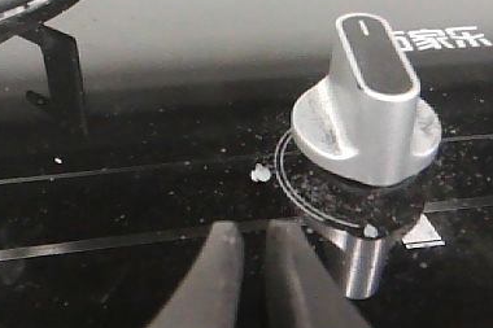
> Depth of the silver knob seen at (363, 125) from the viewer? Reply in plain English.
163 mm, roughly.
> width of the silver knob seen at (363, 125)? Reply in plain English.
Best guess: 37 mm.
